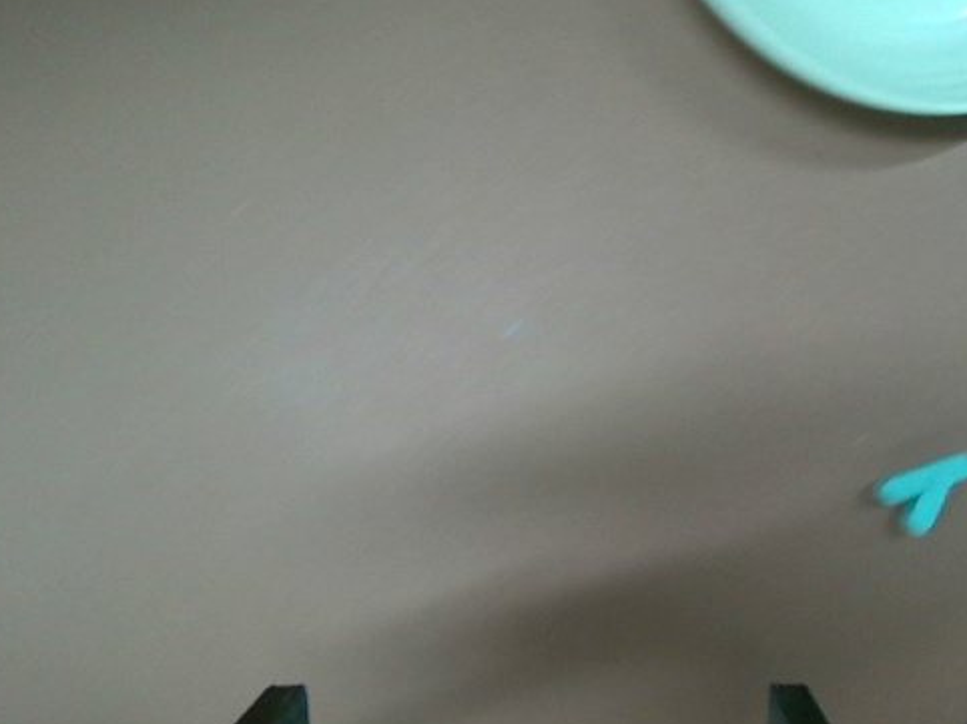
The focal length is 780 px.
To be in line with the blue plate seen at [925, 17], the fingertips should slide 128 mm right.
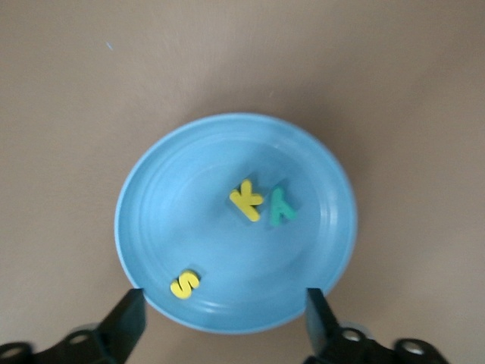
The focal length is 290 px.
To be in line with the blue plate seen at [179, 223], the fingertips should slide 46 mm left.
